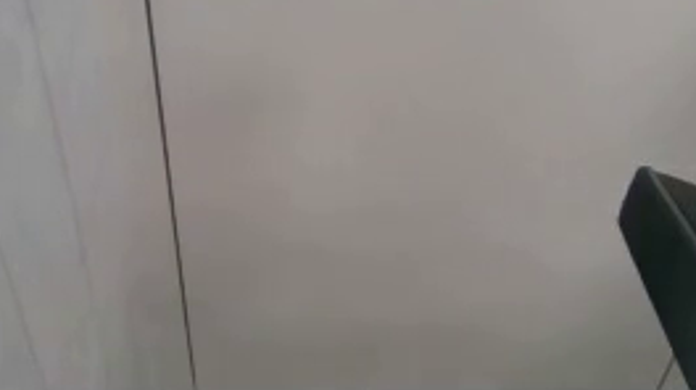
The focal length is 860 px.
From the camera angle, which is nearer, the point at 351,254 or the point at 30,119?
the point at 30,119

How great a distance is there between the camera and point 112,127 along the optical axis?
1.919ft

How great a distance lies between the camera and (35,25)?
43.4 cm

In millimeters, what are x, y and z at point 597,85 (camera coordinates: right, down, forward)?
(177, -78, 654)

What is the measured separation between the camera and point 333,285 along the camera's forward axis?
0.774 meters

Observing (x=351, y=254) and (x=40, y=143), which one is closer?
(x=40, y=143)

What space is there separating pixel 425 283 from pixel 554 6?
0.907 ft

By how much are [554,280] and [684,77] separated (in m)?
0.216

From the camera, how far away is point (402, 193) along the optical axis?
0.709 meters

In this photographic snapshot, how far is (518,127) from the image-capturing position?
0.673 m

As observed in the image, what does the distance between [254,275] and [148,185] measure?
0.139m

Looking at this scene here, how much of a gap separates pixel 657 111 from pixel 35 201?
463 millimetres

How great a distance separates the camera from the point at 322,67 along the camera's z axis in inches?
24.60

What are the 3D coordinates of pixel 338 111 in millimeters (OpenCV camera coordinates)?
(-9, -61, 650)

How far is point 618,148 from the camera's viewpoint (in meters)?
0.694

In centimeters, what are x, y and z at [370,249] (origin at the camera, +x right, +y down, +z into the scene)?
(1.7, 4.7, 74.7)

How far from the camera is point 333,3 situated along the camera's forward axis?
59.3cm

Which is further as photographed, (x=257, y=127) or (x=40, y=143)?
(x=257, y=127)

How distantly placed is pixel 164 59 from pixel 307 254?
0.733 ft

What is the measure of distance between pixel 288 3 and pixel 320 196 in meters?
0.174

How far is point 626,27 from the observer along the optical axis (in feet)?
2.049
